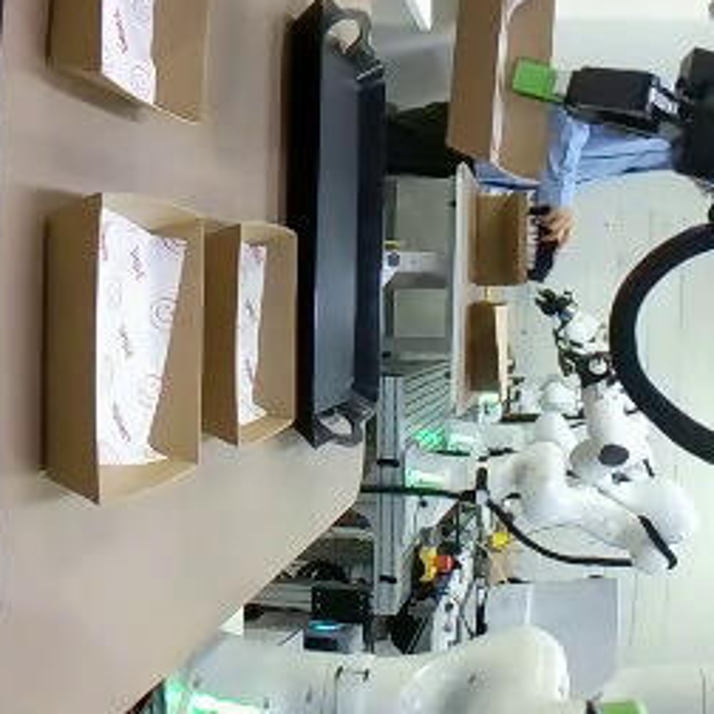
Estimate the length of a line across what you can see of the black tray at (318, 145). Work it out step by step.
Actual size ~ 41.1 cm
Opposite edges: (335, 4), (335, 443)
Size in pixels = 443 - 4 = 439 px
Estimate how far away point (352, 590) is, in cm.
255.5
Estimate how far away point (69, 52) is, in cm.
44.4
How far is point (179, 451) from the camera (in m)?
0.592
